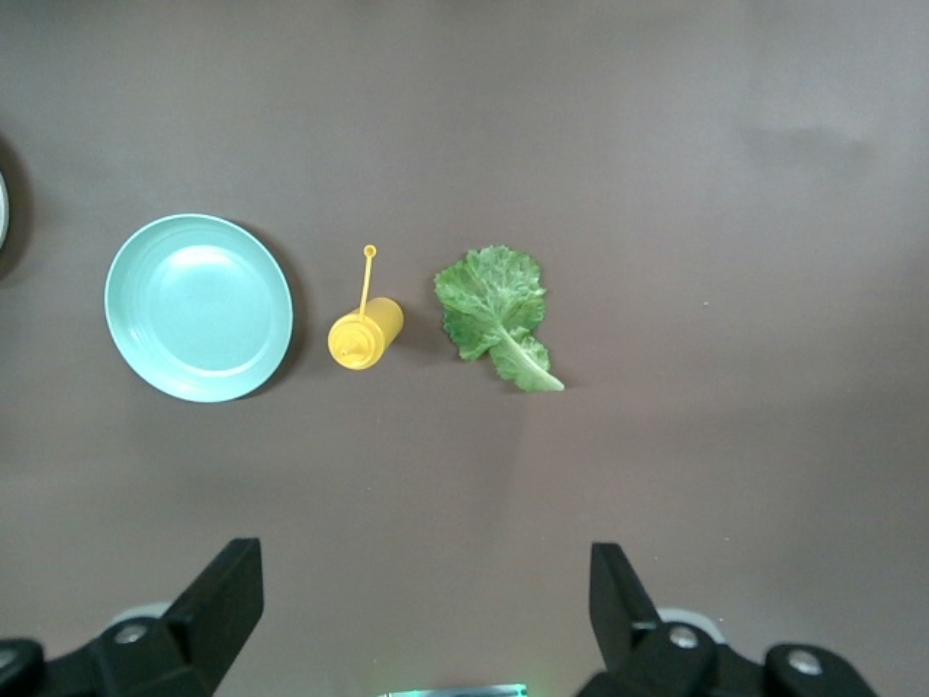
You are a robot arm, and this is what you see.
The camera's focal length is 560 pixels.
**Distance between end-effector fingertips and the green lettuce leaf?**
The fingertips are 44.2 centimeters from the green lettuce leaf.

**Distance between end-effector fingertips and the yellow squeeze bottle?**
It's 31.7 centimeters.

